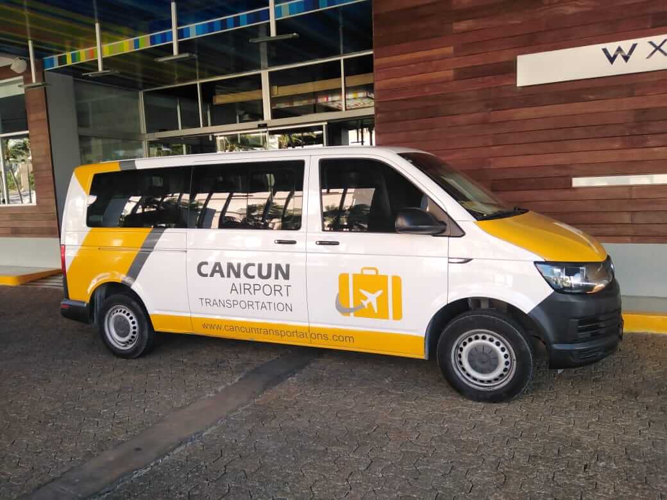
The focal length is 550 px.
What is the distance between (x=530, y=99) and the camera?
7172mm

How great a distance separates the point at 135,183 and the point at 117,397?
6.93 feet

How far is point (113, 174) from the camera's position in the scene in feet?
18.3

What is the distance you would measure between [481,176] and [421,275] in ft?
12.3

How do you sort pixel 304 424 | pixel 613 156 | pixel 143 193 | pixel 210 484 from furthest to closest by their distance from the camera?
pixel 613 156 > pixel 143 193 > pixel 304 424 > pixel 210 484

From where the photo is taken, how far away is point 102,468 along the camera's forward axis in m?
3.51

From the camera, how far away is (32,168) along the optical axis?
11.8 metres

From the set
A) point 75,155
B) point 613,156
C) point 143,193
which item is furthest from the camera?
point 75,155

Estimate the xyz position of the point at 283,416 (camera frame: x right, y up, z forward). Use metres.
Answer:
(-0.39, -1.28, 4.20)

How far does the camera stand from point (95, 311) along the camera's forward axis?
5.77m

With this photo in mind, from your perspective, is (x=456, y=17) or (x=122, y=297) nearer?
(x=122, y=297)

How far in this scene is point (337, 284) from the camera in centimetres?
461

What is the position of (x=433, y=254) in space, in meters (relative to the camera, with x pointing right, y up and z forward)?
(0.78, -0.04, 4.26)

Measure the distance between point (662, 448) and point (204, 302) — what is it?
385 cm

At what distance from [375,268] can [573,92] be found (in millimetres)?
4280

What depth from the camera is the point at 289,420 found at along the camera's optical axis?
412 centimetres

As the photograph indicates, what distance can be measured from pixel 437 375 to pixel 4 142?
11.9 meters

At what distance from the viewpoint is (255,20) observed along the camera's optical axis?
8766 mm

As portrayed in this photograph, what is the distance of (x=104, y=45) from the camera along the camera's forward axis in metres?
10.3

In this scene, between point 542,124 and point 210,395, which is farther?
point 542,124

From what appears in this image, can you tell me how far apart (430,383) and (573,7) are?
513 centimetres

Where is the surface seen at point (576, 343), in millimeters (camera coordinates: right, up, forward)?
(1785, -691, 4012)

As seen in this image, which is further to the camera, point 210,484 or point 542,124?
point 542,124
